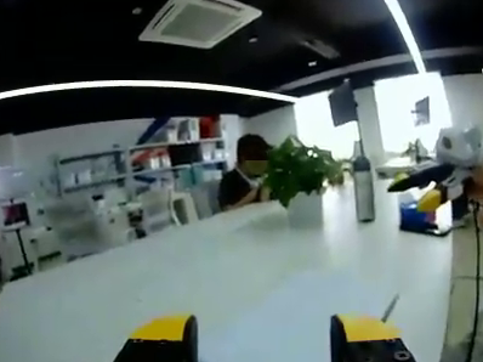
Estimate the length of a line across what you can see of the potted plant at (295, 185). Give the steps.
Real size ≈ 25.5 cm
Opposite edges: (285, 206), (315, 147)
Size in the image = √((315 - 285)² + (206 - 147)²) = 66 px
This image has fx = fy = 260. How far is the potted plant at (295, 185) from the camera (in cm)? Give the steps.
Depth = focal length × real size / size in the image = 260 × 25.5 / 66 = 100.5 cm
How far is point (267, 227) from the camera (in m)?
1.05
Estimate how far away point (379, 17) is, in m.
2.77
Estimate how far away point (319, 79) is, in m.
5.28
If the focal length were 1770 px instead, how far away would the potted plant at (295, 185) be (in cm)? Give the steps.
Depth = focal length × real size / size in the image = 1770 × 25.5 / 66 = 683.9 cm
